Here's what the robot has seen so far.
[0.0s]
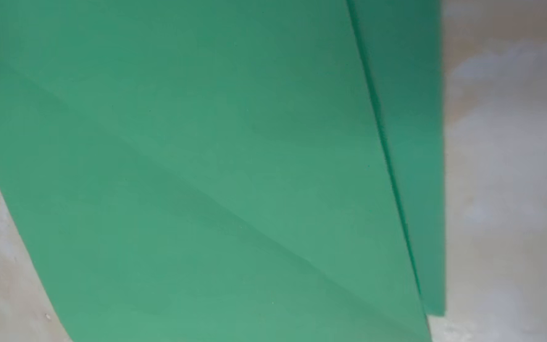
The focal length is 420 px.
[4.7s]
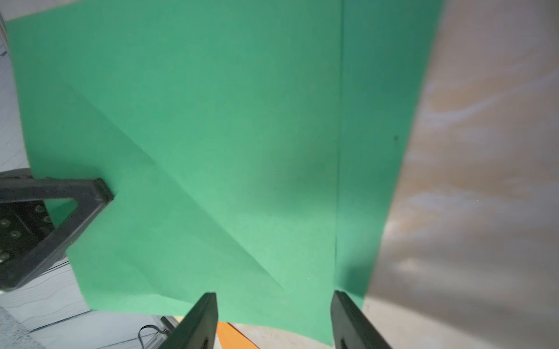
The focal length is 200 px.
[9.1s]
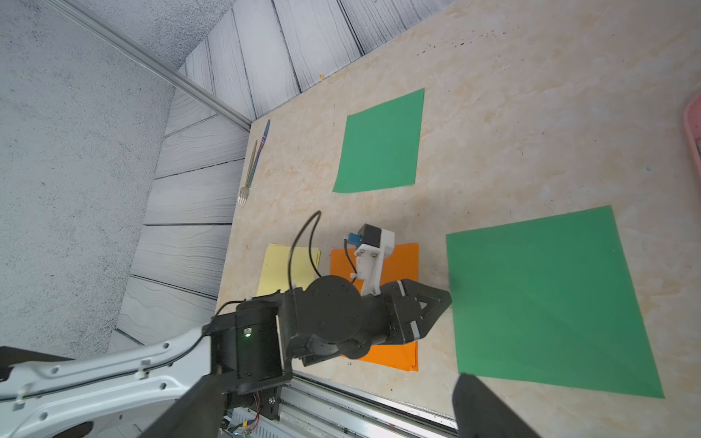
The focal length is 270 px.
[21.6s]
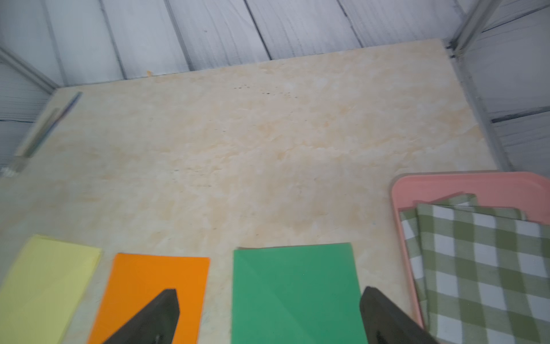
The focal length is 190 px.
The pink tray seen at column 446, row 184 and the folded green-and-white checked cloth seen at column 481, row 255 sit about 10.4 cm from each other.
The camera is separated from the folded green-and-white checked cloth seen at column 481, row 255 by 25.4 cm.
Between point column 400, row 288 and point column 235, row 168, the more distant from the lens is point column 235, row 168.
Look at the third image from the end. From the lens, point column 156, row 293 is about 16.8 cm away.
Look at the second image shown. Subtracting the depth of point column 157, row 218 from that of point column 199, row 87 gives -4.3 cm.
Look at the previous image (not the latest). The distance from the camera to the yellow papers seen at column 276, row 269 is 63.1 cm.
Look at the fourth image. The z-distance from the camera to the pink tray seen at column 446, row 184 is 31.1 cm.
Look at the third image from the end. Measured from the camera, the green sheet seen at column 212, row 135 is 9.3 cm away.
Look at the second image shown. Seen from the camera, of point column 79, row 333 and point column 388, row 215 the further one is point column 79, row 333.
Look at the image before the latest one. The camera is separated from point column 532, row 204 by 36.7 cm.
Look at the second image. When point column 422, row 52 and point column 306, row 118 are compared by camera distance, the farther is point column 306, row 118.
